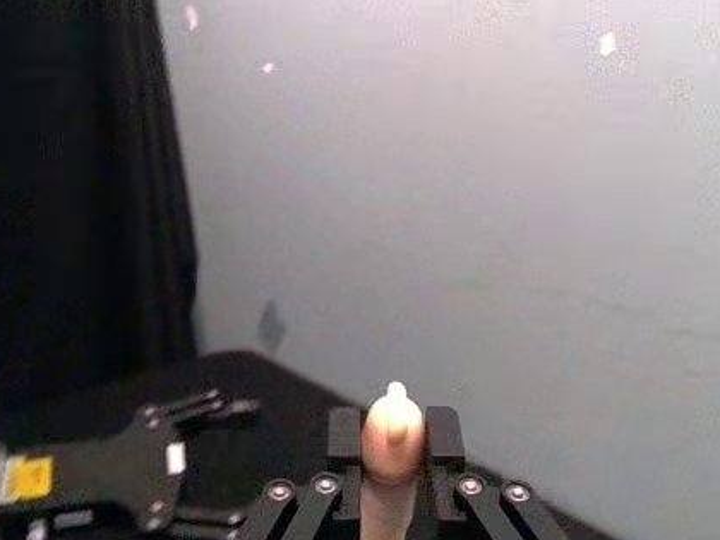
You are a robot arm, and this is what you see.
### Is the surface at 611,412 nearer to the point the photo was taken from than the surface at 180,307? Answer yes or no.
Yes

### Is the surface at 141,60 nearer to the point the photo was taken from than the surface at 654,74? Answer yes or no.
No

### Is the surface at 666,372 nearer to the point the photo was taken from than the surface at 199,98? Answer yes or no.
Yes

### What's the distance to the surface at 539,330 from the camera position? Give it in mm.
Roughly 532 mm

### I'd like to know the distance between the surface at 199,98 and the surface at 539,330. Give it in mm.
Roughly 579 mm

